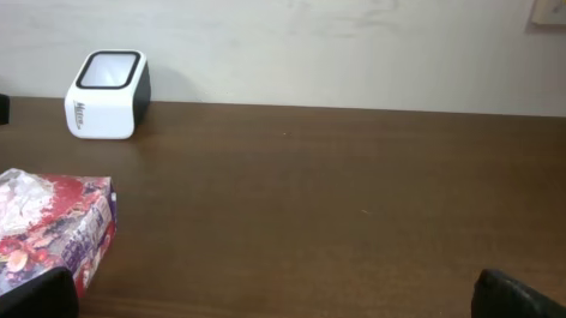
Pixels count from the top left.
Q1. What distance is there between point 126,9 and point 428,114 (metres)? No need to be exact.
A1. It comes to 0.50 metres.

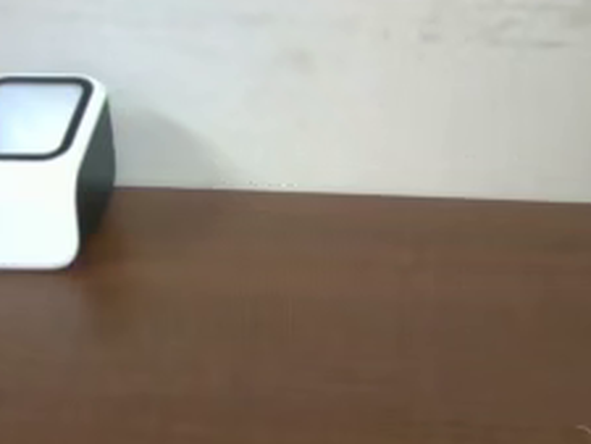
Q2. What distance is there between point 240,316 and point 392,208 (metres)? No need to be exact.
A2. It comes to 0.18 metres.

